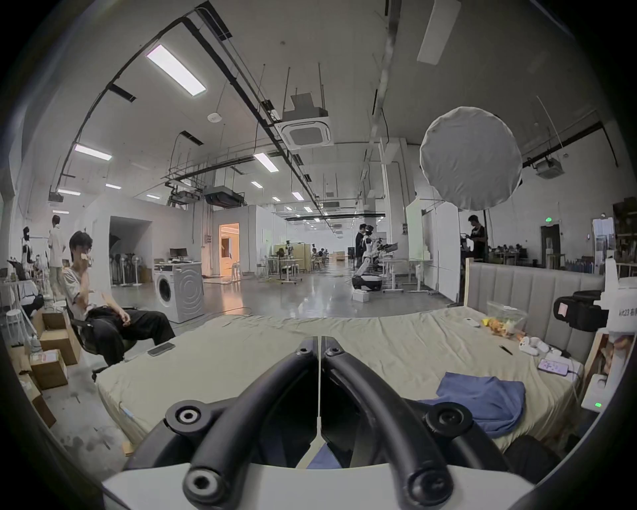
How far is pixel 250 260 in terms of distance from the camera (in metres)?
7.005

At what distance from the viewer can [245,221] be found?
707.8cm

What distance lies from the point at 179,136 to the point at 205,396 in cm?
758.5

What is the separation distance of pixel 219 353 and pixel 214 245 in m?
7.396

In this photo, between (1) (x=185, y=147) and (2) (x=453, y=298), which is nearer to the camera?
(2) (x=453, y=298)

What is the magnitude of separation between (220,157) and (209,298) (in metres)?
5.460

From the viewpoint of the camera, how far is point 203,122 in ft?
13.890

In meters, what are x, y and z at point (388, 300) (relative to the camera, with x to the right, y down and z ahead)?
(1.308, 0.845, 3.353)

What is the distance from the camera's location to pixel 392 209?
592.8 cm

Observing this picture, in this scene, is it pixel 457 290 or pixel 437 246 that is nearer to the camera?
pixel 457 290

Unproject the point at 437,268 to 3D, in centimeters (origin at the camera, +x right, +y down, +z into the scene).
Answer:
(243.9, 25.3, 340.6)

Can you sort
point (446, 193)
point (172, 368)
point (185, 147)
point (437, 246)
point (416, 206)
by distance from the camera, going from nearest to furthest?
point (172, 368) < point (446, 193) < point (437, 246) < point (416, 206) < point (185, 147)

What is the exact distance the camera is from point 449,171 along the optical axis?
113.7cm

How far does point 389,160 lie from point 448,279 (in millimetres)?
4695

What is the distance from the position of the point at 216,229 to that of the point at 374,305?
22.566 feet

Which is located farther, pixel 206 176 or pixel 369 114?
pixel 206 176

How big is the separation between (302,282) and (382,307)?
334.6 centimetres

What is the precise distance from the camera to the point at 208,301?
3.520 metres

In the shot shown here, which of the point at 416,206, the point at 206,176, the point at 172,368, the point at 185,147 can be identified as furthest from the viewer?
the point at 206,176

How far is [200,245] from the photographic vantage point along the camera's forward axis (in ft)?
21.367

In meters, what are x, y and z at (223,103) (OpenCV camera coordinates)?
(-2.639, -4.205, 3.667)

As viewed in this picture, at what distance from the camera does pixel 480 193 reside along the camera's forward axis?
42.00 inches

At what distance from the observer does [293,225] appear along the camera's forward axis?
25.962 ft
